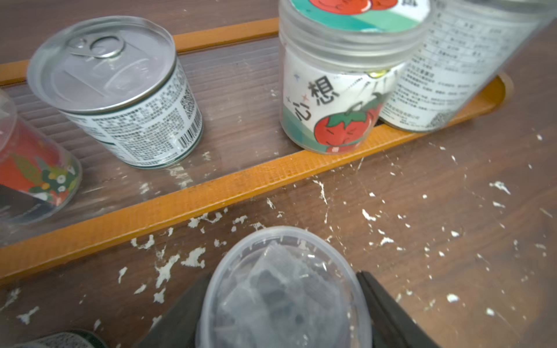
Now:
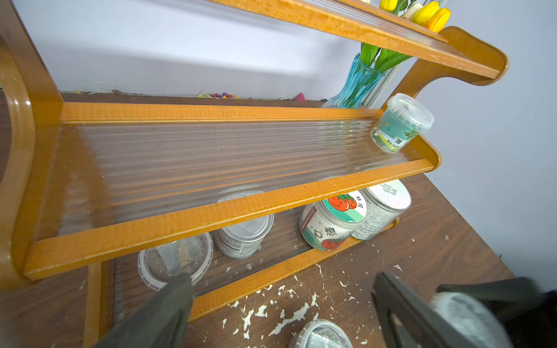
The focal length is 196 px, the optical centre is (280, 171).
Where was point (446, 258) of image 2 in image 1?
out of view
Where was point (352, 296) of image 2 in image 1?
[387, 237]
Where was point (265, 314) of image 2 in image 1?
[200, 263]
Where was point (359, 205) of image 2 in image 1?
[404, 3]
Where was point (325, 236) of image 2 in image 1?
[315, 110]
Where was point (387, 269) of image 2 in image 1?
[474, 190]
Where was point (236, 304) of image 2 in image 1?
[148, 244]
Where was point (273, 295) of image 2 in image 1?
[221, 231]
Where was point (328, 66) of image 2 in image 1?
out of view
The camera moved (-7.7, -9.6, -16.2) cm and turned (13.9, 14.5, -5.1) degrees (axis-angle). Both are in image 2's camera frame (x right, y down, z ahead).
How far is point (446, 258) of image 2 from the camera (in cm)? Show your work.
Same point in image 1: out of view, so can't triangulate
Depth by eye ≈ 43.8 cm
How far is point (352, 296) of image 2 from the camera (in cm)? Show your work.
Same point in image 1: (387, 237)
Lens distortion: small, but non-square pixels can throw off triangulation
Depth by eye ≈ 32.0 cm
